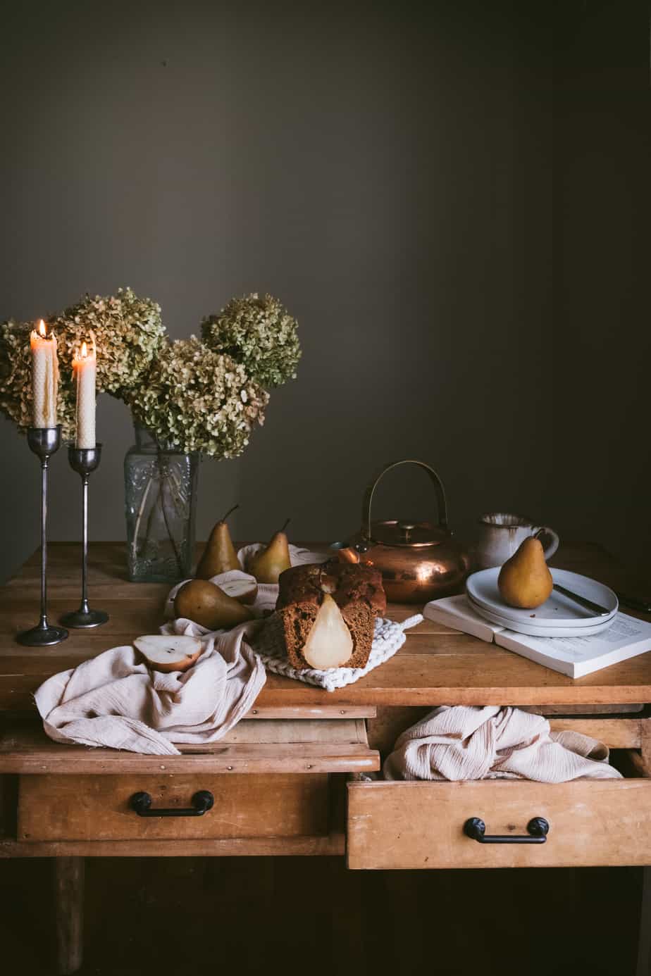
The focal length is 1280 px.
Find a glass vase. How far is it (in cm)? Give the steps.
Position in the image: (159, 508)
Edge pixels: (149, 430), (161, 581)
Apparent size = sqrt((161 - 149)**2 + (581 - 430)**2) = 151 px
True size ~ 22.7 cm
Distance from the camera = focal length * true size / apparent size = 1280 * 22.7 / 151 = 192.4 cm
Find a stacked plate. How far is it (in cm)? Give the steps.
Position in the image: (549, 611)
Edge pixels: (468, 597), (616, 611)
Apparent size = sqrt((616 - 468)**2 + (611 - 597)**2) = 149 px
True size ~ 19.8 cm
Distance from the camera = focal length * true size / apparent size = 1280 * 19.8 / 149 = 170.1 cm
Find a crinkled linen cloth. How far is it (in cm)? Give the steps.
Position in the image: (160, 696)
Edge pixels: (48, 735), (326, 558)
Apparent size = sqrt((326 - 48)**2 + (735 - 558)**2) = 330 px
True size ~ 38.8 cm
Distance from the camera = focal length * true size / apparent size = 1280 * 38.8 / 330 = 150.5 cm
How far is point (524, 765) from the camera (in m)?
1.52
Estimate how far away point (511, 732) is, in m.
1.55
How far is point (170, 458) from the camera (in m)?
1.91
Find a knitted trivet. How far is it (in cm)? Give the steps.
Position in the image: (334, 675)
Edge pixels: (263, 664), (422, 619)
Apparent size = sqrt((422 - 263)**2 + (664 - 619)**2) = 165 px
True size ~ 20.8 cm
Distance from the camera = focal length * true size / apparent size = 1280 * 20.8 / 165 = 161.4 cm
